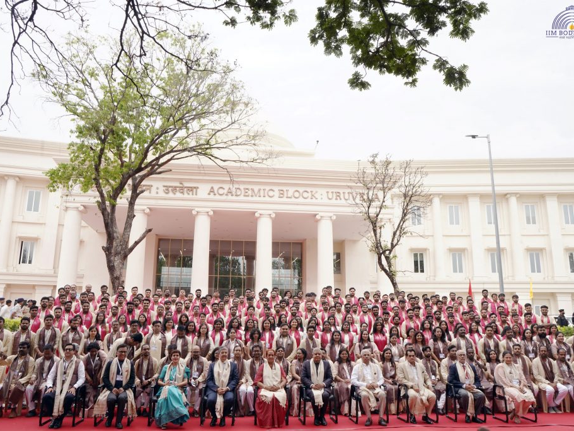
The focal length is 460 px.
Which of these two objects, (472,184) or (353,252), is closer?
(353,252)

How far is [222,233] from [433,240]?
1774cm

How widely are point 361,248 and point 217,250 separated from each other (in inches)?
364

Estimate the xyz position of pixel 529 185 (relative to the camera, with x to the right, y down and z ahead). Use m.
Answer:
(18.97, -2.36, 35.89)

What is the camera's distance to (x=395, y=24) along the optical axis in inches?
228

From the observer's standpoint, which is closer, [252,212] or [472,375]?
[472,375]

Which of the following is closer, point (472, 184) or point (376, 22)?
point (376, 22)

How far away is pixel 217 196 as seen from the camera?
2224 centimetres

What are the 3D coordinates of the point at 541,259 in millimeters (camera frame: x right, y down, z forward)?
(19849, 3443, 35785)

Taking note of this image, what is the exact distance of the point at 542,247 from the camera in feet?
117

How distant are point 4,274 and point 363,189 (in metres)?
25.2

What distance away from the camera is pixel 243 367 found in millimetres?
9742

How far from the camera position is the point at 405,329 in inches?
471

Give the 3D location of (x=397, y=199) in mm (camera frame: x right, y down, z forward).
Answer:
(8645, -1231, 36150)

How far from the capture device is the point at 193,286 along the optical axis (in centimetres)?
2097

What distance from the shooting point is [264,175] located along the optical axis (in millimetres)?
22473

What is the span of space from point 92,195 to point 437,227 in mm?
25600

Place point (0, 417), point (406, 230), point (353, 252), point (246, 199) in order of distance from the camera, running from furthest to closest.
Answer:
point (406, 230)
point (353, 252)
point (246, 199)
point (0, 417)

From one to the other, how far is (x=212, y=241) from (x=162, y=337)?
19452mm

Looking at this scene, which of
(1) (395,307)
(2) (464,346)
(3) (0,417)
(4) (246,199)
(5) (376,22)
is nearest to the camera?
(5) (376,22)

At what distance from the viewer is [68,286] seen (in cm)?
1418

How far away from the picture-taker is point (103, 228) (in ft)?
87.5

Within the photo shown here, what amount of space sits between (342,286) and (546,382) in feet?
65.2
